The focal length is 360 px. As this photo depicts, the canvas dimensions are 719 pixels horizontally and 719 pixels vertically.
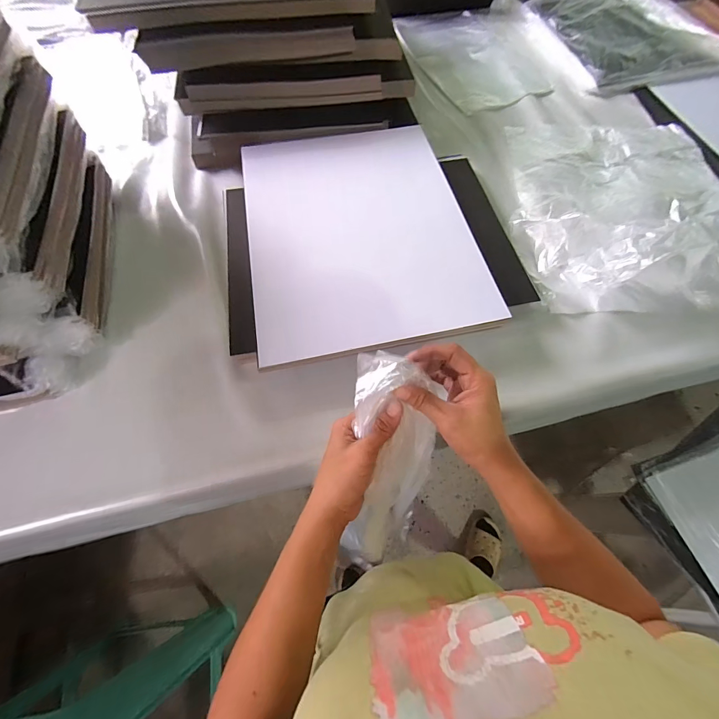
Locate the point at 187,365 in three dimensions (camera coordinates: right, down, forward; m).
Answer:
(-0.269, 0.008, 0.571)

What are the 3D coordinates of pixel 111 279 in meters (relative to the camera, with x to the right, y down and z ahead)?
(-0.439, -0.144, 0.646)

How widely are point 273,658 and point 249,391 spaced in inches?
13.22

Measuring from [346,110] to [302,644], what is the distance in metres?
0.876

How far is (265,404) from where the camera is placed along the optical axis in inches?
21.39

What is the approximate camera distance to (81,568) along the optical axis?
1061 mm

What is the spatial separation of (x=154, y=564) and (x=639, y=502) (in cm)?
129.9

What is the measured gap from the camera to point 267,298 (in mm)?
565

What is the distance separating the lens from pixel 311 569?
0.307 m

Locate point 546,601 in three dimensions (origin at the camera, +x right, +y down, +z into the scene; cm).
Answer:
(12.5, 16.0, 23.8)

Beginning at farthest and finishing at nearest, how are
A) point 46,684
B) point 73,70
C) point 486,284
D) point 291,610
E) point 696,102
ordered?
point 696,102, point 46,684, point 73,70, point 486,284, point 291,610

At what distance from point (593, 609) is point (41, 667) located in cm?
135.5

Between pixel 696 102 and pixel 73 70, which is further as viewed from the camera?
pixel 696 102

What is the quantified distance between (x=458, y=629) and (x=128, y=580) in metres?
1.236

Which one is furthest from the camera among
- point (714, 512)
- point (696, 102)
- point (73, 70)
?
point (696, 102)

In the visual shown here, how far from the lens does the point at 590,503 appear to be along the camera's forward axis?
1.266 m

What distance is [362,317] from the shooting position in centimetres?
57.7

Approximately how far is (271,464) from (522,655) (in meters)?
0.382

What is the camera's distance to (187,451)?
53.0 centimetres

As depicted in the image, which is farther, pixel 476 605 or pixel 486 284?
pixel 486 284

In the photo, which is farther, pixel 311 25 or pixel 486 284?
pixel 311 25

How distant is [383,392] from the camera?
1.008 ft

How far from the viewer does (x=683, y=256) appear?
56.4 centimetres
